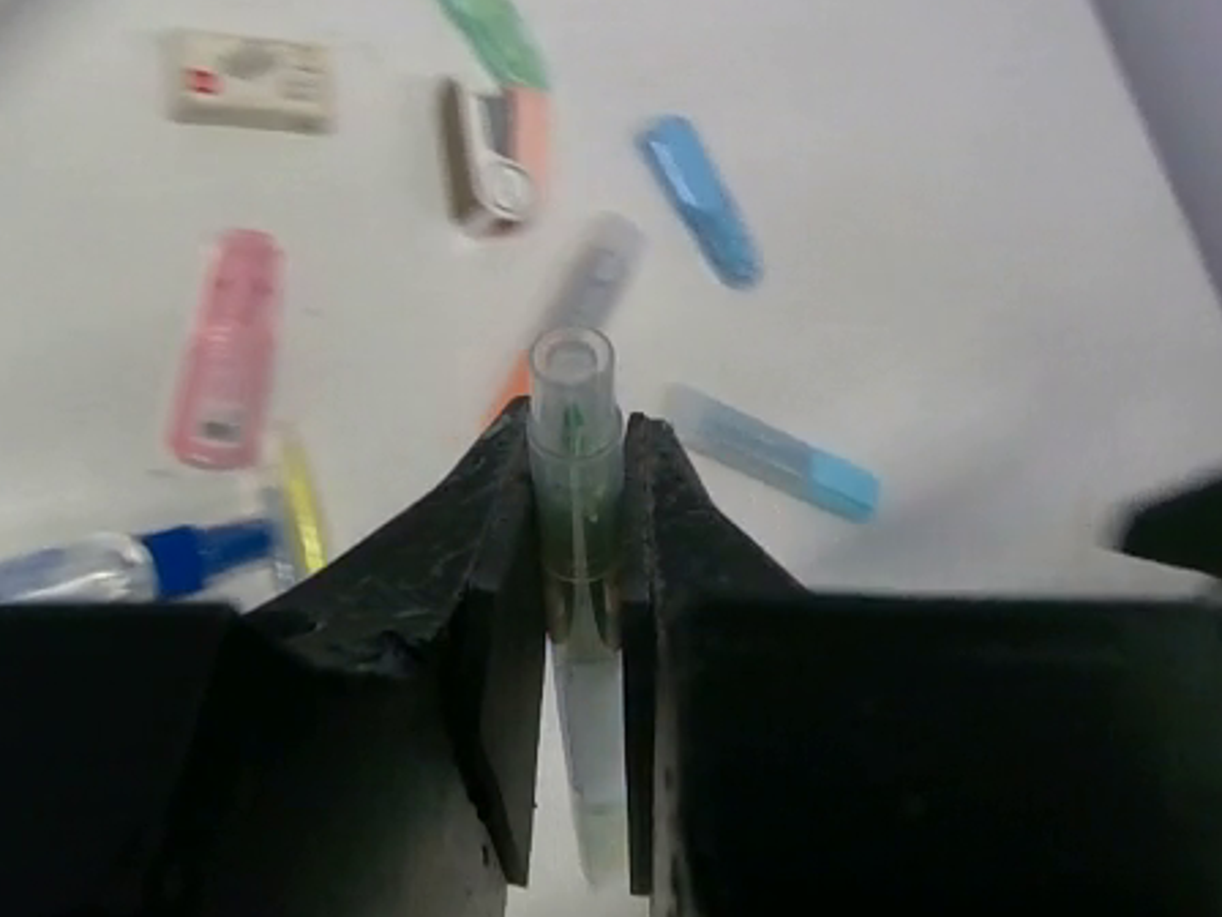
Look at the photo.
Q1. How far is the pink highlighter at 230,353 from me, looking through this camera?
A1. 36.1cm

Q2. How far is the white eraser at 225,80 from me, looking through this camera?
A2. 38.4cm

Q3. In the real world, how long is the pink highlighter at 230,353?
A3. 8.5cm

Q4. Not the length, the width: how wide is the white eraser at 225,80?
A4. 3.2cm

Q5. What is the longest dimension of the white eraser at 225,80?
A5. 5.8cm

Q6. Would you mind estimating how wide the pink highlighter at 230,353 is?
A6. 2.8cm

